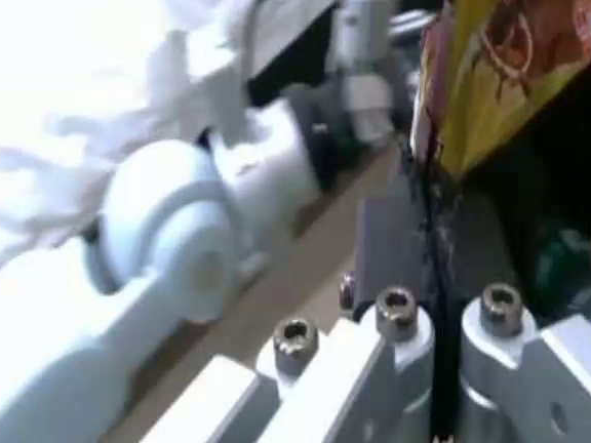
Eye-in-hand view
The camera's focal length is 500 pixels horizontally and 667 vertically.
(1) I'd like to know how much farther the point at (x=290, y=69) is than the wrapper @ (x=554, y=6) from where the camera is.
Solution: roughly 26.5in
(2) distance camera the point at (x=433, y=119)
Solution: roughly 4.9in
(3) How far away from the viewer does the point at (x=252, y=22) sit?
Solution: roughly 27.3in
(4) From the camera, how far is the point at (x=4, y=106)?
Solution: roughly 27.2in
